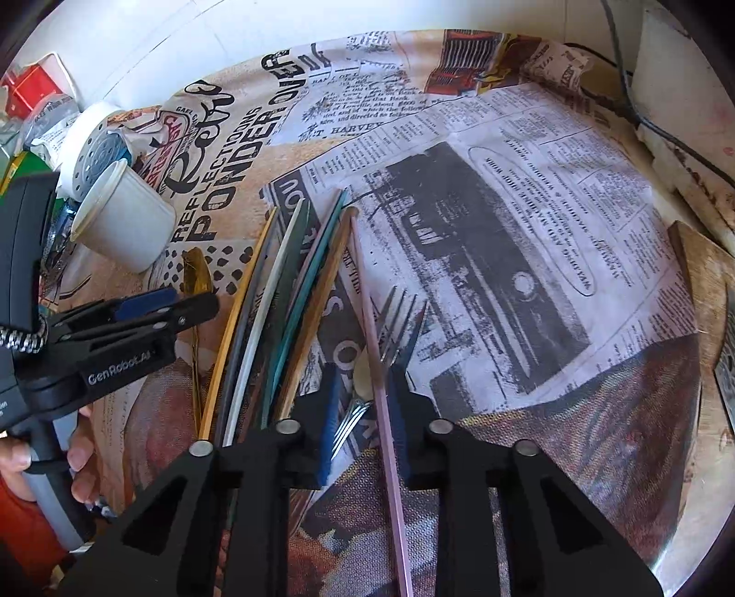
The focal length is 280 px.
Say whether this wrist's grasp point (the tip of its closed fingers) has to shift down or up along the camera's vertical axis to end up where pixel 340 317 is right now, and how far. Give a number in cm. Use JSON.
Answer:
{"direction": "up", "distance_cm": 2.9}

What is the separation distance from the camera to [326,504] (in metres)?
0.122

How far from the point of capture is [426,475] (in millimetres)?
64

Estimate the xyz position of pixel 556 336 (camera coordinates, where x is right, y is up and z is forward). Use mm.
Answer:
(104, -18, 122)

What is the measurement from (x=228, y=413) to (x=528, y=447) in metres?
0.159

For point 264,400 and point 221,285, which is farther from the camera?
point 221,285

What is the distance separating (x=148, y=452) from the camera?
0.158m

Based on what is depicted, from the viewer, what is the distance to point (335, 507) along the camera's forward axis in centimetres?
12.0

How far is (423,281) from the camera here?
151 millimetres

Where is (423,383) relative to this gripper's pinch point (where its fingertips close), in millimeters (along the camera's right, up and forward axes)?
(30, -3, 5)

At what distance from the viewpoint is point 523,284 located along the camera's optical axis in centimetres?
13.6

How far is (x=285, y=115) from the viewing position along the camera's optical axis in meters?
0.259

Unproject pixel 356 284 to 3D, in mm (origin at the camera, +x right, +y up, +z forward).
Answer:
(-1, 11, 160)

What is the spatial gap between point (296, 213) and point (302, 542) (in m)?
0.211

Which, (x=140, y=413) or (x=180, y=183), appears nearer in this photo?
(x=140, y=413)

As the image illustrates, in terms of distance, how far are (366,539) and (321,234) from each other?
183 mm

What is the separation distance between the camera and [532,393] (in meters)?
0.117

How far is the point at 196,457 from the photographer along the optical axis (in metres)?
0.060

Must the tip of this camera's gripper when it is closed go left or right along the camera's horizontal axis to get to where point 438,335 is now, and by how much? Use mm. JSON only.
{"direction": "right", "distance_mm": 39}

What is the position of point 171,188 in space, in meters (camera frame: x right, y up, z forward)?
(-0.234, 0.143, 0.275)

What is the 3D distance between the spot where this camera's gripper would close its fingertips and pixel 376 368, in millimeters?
14

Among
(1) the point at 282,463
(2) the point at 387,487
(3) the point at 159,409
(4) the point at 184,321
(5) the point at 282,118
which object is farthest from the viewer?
(5) the point at 282,118

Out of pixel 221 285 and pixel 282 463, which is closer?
pixel 282 463

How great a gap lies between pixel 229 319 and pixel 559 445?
206 mm

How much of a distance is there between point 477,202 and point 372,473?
167mm

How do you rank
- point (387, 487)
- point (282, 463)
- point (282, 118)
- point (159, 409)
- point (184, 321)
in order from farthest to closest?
1. point (282, 118)
2. point (159, 409)
3. point (184, 321)
4. point (387, 487)
5. point (282, 463)

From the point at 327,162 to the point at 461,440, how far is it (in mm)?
212
